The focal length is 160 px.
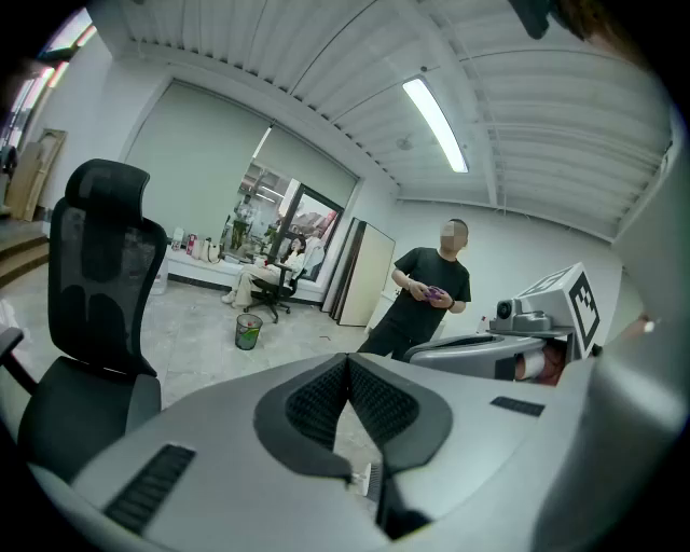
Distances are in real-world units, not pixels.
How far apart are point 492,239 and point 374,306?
7.895 feet

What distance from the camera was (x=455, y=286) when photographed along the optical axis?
90.1 cm

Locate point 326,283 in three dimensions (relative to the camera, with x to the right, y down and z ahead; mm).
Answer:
(-376, 140, 3093)

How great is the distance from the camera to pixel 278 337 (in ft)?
5.711

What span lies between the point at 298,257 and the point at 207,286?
54.82 inches

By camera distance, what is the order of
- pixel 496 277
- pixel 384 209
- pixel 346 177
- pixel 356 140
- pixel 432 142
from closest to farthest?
pixel 432 142 → pixel 496 277 → pixel 356 140 → pixel 346 177 → pixel 384 209

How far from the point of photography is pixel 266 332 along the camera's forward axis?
1.723m

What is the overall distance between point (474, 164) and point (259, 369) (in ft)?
11.107

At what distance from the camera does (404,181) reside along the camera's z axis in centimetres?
291.5

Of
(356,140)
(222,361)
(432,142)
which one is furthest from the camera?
(356,140)

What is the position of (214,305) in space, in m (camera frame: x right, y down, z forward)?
(-1.614, 0.368, 1.663)

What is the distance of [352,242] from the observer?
2932mm

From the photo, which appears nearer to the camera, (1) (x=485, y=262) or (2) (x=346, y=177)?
(1) (x=485, y=262)

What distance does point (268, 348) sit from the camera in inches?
59.04

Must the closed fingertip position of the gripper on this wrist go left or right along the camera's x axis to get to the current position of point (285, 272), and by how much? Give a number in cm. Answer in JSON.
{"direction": "left", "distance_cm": 74.3}

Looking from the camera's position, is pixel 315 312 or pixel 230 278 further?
pixel 315 312

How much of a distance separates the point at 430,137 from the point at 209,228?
10.475 ft

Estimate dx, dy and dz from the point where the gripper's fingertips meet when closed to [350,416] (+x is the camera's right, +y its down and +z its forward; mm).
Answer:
(36, 1165, 1037)

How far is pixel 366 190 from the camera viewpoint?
2865 mm

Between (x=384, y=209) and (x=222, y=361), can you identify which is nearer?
(x=222, y=361)

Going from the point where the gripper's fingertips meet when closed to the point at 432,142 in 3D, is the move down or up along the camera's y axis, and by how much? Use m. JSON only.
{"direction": "up", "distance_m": 1.793}

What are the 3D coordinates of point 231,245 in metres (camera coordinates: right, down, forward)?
(-1.743, -0.465, 2.164)

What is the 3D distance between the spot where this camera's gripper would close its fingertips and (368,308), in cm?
307.9

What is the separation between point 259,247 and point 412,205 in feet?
10.095

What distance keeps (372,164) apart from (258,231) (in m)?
2.358

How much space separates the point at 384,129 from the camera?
5.833 feet

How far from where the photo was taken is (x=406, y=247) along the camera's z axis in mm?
3102
